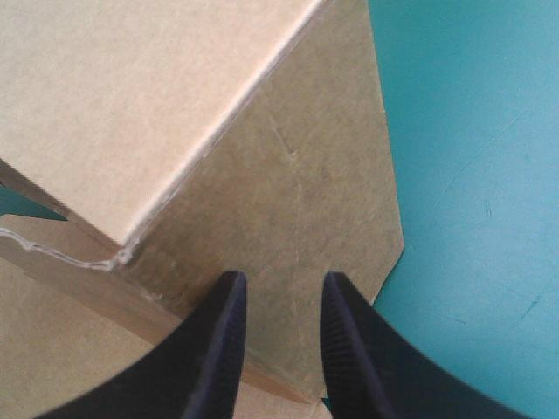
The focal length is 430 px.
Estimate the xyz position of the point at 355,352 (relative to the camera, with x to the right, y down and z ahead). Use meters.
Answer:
(0.014, 0.030, 0.081)

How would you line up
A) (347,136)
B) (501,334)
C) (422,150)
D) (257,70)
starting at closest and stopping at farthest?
(257,70)
(347,136)
(501,334)
(422,150)

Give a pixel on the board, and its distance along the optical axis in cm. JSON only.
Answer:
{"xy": [289, 201], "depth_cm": 12.6}

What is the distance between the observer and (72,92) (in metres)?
0.101

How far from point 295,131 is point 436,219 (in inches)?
6.82

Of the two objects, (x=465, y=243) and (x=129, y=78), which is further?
(x=465, y=243)

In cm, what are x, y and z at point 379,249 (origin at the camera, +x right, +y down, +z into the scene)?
(5.1, 3.0, 21.9)

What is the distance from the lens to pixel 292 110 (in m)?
0.107

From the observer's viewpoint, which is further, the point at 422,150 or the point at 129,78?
the point at 422,150

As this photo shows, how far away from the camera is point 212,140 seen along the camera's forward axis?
0.297ft

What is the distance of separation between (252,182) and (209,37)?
3.5 centimetres

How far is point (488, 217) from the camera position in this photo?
24.6cm

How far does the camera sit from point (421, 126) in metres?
0.281

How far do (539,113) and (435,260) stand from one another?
10.6 centimetres

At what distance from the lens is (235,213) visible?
0.356ft

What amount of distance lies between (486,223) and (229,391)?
20.0 cm

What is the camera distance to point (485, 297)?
23.4 cm

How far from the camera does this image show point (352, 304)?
0.324ft
